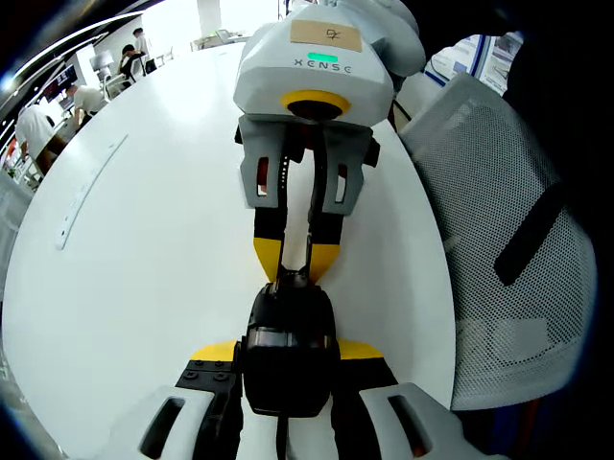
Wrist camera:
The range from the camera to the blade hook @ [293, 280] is 109 mm.
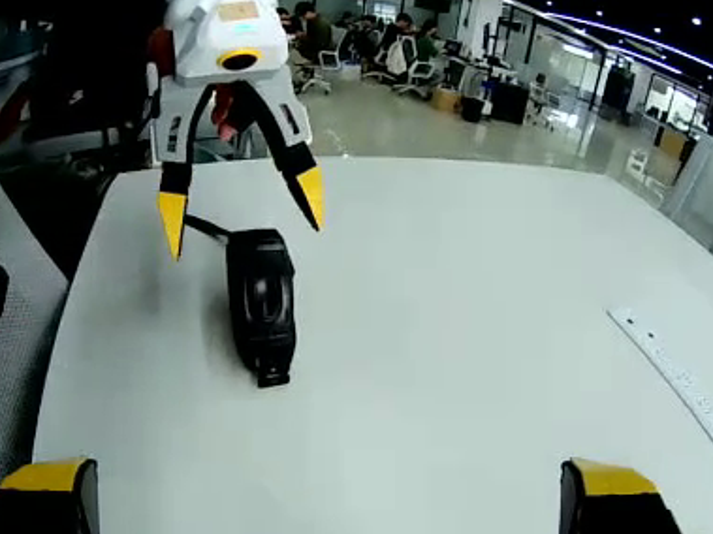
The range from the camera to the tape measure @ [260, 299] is 258 mm.
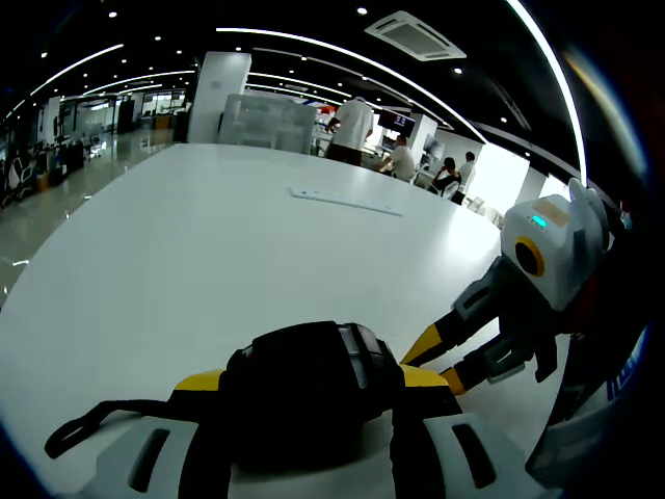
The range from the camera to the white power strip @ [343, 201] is 488 mm.
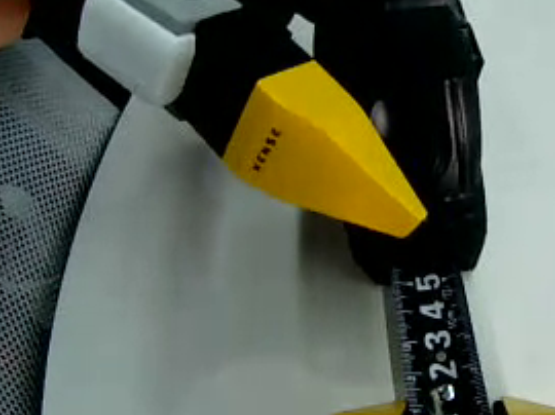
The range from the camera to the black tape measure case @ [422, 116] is 106 mm.
